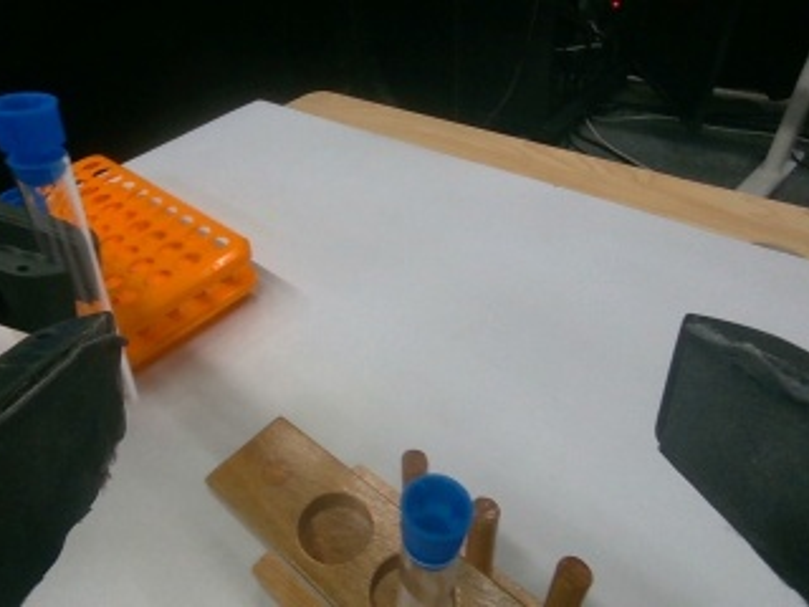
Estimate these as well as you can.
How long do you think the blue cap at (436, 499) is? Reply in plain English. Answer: Maybe 2.1 centimeters.
